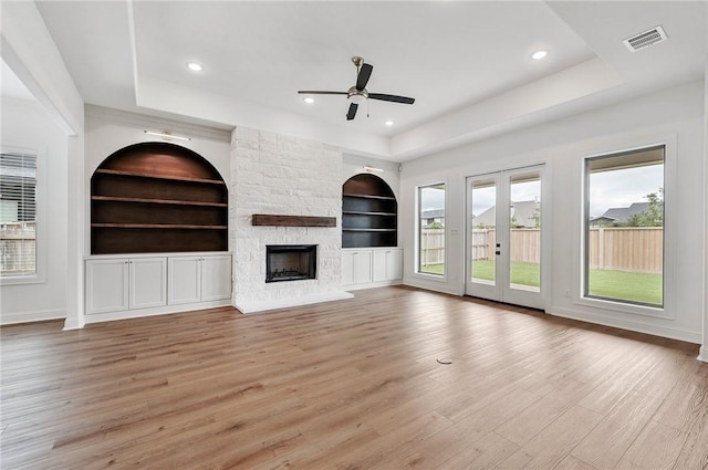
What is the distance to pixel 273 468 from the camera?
64.7 inches

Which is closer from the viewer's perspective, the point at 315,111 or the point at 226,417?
the point at 226,417

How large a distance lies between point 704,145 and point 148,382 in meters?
5.73

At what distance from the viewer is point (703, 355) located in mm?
3066

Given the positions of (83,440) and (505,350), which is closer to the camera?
(83,440)

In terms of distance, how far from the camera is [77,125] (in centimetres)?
398

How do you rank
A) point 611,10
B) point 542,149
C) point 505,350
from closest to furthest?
point 611,10 → point 505,350 → point 542,149

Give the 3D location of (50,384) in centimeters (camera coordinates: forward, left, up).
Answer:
(256, 250, -123)

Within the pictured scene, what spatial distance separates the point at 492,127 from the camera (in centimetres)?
511

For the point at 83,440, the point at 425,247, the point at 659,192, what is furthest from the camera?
the point at 425,247

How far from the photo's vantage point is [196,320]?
4449 mm

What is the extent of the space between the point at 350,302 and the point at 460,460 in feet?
13.1

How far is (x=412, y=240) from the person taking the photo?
7422 millimetres

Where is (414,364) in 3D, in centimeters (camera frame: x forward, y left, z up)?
(296, -57, -123)

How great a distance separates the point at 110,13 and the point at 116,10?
8 centimetres

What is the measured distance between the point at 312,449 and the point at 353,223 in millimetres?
5800

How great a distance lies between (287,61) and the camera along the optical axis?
3943 mm

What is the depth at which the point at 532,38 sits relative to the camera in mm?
3414

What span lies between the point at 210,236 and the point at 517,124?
17.9 feet

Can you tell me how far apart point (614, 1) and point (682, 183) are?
254 cm

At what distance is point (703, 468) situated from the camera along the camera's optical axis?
1677 mm

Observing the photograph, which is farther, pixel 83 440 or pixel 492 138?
pixel 492 138

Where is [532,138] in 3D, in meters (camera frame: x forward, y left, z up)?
(5.13, -2.95, 1.59)
